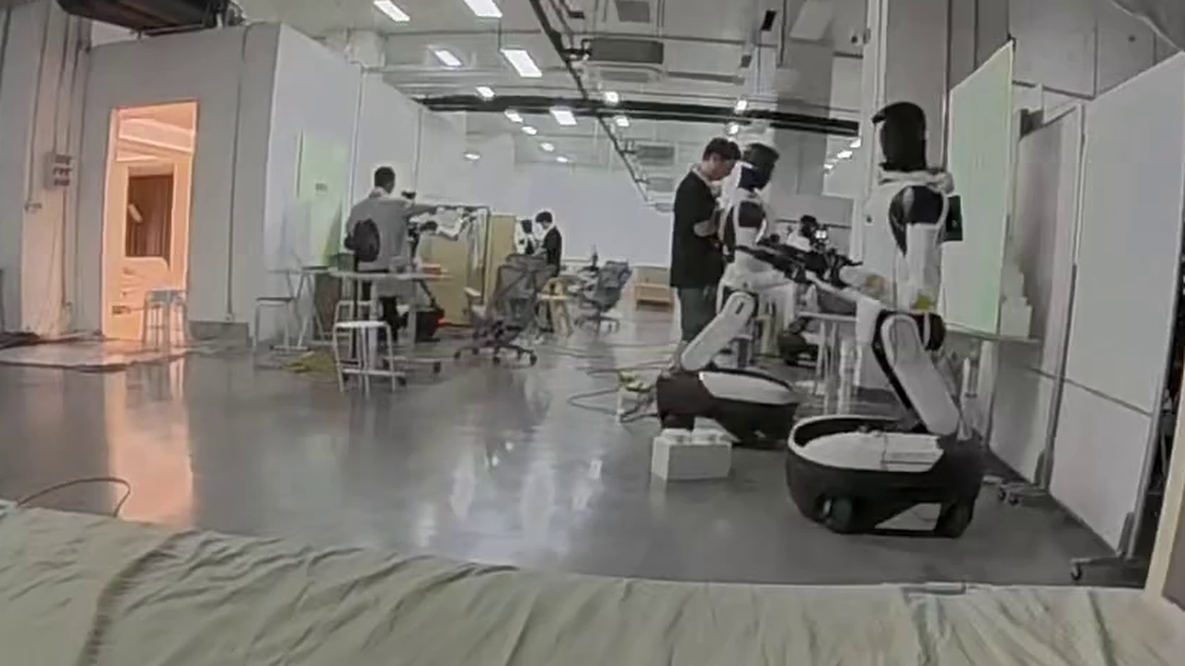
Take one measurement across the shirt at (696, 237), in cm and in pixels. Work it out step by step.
Physical size ≈ 69.5 cm
Edge pixels: (696, 169), (696, 287)
Size in the image = 287 − 169 = 118 px
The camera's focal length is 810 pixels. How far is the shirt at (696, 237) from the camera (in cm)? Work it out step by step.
Distance from the camera = focal length × physical size / size in the image = 810 × 69.5 / 118 = 477.1 cm
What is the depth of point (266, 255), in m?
6.421
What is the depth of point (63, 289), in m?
6.296
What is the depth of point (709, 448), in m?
3.452
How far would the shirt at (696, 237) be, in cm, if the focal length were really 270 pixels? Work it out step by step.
Distance from the camera = focal length × physical size / size in the image = 270 × 69.5 / 118 = 159.0 cm
